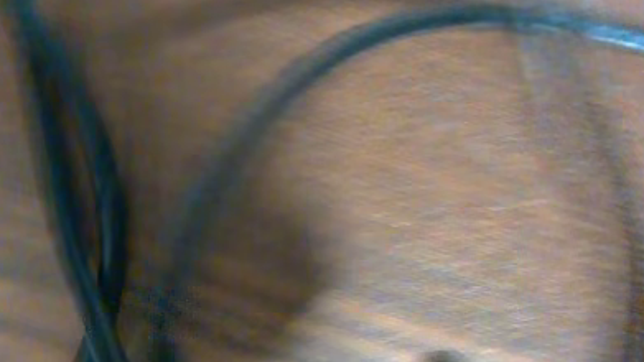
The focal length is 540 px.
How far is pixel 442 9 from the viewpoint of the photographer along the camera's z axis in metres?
0.149

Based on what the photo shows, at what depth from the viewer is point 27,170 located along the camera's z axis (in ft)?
0.390

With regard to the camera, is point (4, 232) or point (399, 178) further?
point (399, 178)

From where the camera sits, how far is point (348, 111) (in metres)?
0.138

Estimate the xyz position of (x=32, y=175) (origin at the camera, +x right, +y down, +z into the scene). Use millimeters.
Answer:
(-66, -1, 119)

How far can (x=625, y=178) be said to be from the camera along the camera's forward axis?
0.153 meters

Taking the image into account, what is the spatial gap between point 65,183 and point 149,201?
0.019 meters

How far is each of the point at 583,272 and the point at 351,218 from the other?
0.066m

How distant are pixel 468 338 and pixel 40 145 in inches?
4.46

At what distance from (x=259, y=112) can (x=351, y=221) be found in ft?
0.116

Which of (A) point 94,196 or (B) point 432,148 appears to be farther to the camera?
(B) point 432,148

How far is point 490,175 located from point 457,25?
0.043 metres

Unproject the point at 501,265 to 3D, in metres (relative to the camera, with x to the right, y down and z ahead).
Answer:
(0.047, 0.022, 0.140)

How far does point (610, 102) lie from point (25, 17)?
15.8 cm

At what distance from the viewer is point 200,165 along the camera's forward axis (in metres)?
0.128

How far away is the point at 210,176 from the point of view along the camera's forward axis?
0.420ft

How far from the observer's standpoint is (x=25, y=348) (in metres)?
0.113

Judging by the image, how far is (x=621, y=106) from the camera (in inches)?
6.18

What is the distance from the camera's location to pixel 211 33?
0.439 ft

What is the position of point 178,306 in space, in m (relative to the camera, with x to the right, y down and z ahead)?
(-0.033, 0.029, 0.121)

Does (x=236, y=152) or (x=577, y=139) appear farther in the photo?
(x=577, y=139)
